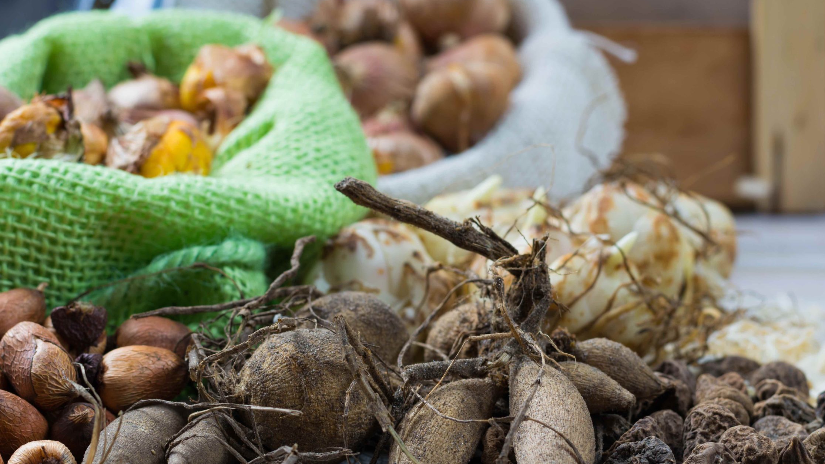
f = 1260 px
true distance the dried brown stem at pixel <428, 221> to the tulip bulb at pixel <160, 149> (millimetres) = 161
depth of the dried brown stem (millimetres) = 440
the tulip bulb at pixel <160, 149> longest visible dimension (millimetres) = 45
